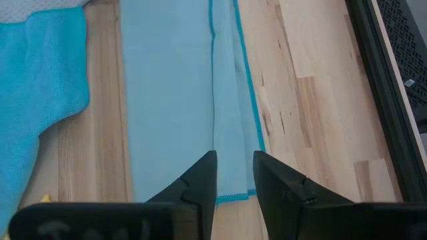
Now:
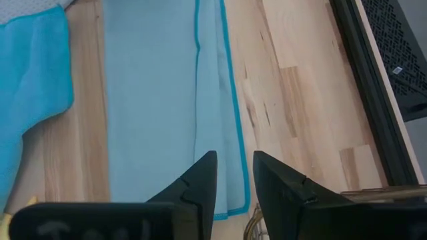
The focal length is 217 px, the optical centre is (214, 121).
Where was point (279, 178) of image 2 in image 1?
on the gripper
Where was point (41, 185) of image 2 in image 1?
[54, 184]
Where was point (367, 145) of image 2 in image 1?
[383, 159]
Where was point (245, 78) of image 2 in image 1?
[262, 85]
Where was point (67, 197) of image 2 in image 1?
[80, 198]
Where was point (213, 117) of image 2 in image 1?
[228, 123]
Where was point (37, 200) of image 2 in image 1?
[50, 199]
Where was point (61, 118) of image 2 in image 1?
[77, 119]
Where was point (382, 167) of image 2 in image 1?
[397, 182]
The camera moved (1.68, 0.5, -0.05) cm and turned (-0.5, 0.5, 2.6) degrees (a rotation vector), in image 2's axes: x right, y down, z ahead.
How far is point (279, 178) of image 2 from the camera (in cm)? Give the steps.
Same point in image 1: it moves with the camera, so can't triangulate
Depth ~ 7.4 cm
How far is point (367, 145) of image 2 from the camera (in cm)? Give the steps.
Same point in image 1: (383, 159)
Lens distortion: small
Corrected for the turn = (383, 159) rotated by (0.5, -0.5, -2.6) degrees = (381, 149)
Shift in x = 381 - 367 = 14 px
Pixels from centre = 381 - 214 = 167 px
Depth = (focal length * move right - pixels from centre * move ahead) / shift = (217 * 1.68 - 167 * (-0.05)) / 14 = (364.56 - (-8.35)) / 14 = 372.91 / 14 = 26.6 cm
